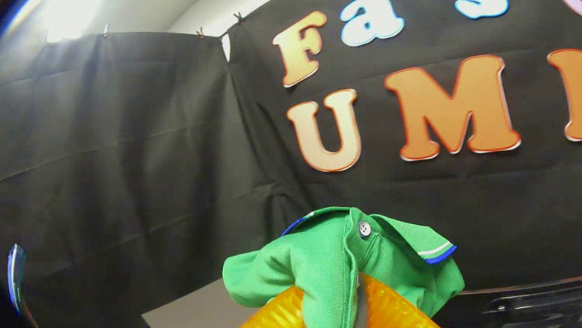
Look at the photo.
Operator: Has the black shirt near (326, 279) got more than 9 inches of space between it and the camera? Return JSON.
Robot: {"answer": null}
Operator: Where in the image can you see the green shirt? Return JSON.
Robot: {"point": [313, 259]}
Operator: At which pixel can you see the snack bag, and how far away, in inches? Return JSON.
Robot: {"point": null, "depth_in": null}
